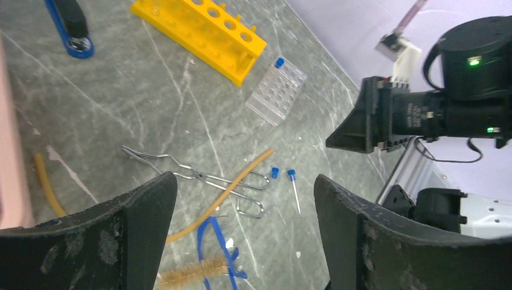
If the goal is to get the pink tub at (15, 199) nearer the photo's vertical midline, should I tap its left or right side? left
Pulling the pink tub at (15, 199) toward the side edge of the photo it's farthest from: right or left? right
